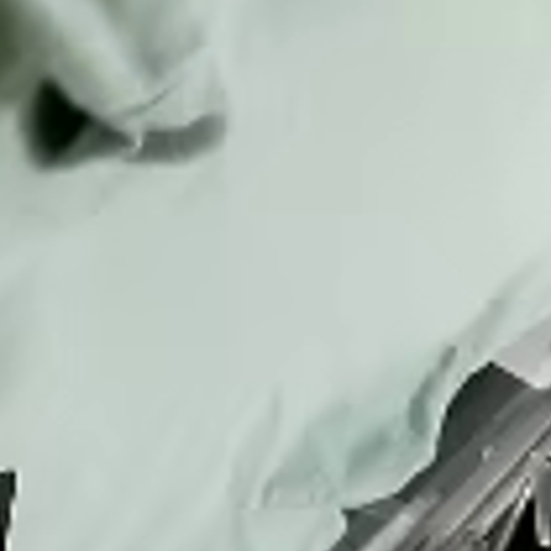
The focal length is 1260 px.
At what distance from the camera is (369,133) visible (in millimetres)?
351

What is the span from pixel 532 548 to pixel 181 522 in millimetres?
558

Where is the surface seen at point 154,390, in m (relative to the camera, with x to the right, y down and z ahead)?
(-0.031, 0.030, 0.324)

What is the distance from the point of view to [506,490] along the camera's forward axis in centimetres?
81.1

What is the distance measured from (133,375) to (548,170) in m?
0.263

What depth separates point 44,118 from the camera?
0.229 meters

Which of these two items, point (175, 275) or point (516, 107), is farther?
point (516, 107)

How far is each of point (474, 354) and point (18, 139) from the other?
35.4 cm

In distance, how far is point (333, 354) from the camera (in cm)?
41.7

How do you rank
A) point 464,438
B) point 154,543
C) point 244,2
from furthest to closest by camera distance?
1. point 464,438
2. point 154,543
3. point 244,2

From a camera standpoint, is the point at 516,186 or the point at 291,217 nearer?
the point at 291,217

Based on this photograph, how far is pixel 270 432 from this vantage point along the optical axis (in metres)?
0.406

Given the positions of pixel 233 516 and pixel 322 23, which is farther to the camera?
pixel 233 516

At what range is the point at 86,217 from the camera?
0.257 meters

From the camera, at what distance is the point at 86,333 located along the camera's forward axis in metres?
0.281

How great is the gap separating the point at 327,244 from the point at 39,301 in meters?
0.128

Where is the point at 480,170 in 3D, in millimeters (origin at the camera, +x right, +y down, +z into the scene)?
(72, -37, 447)

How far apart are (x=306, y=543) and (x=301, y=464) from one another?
60mm

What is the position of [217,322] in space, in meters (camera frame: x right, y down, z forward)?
(-0.015, 0.013, 0.334)

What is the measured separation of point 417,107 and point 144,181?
0.128 metres

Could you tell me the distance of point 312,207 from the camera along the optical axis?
1.134ft

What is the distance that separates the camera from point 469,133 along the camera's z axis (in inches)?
16.46

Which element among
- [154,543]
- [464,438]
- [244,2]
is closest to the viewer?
[244,2]
